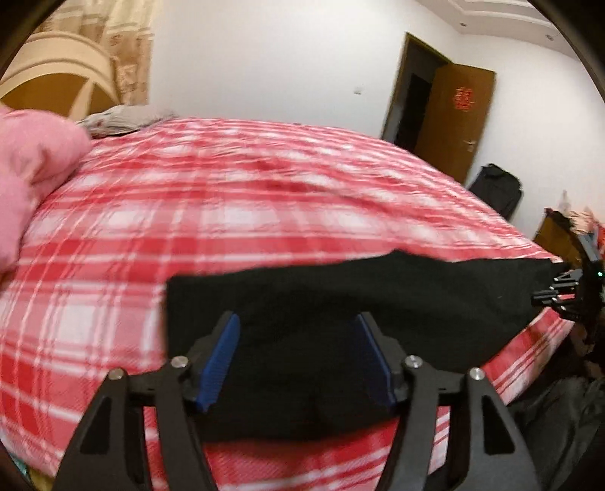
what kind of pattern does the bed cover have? it has a red and white plaid pattern.
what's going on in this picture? a gripper is held over a bed with a plaid cover and a piece of black clothing laid out on it, in a room with white walls and a brown door.
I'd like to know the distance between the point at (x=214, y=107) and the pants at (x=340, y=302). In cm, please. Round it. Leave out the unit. 219
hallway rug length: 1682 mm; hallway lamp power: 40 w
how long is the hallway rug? 1682 mm
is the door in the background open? yes, it's open
